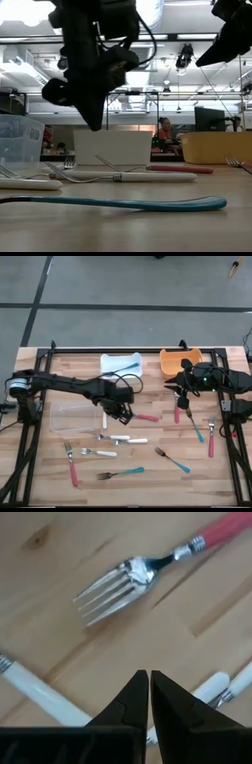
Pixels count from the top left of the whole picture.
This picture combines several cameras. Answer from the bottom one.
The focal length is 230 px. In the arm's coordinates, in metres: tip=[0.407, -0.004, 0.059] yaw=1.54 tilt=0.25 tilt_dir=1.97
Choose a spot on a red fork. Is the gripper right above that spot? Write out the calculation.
Red fork: pixel (183, 554)
Spot straight below the gripper: (123, 645)
Offset right in the picture ≈ 0.044 m
Offset up in the picture ≈ 0.065 m
Picture right, in the arm's axes = (cos(yaw), sin(yaw)) = (cos(1.54), sin(1.54)) = (0.031, 1.000)
Picture up, in the arm's axes = (-sin(yaw), cos(yaw)) = (-1.000, 0.031)
Move = offset right · picture right + offset up · picture up = 0.044 · (0.031, 1.000) + 0.065 · (-1.000, 0.031) = (-0.064, 0.046) m
Target = tip + move = (0.407, -0.004) + (-0.064, 0.046) = (0.343, 0.042) m
Length of the move = √((-0.064)² + 0.046²) = 0.079 m
Lined up (within 0.02 m)? 0.079 ≥ 0.02, so no
